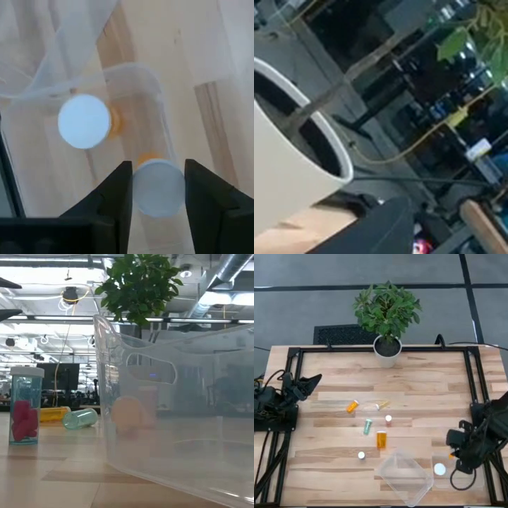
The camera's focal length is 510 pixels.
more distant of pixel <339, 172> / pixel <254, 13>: Pixel <254, 13>
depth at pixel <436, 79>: 483.8 cm
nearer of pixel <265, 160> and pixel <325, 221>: Pixel <265, 160>
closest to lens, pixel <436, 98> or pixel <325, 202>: Pixel <325, 202>
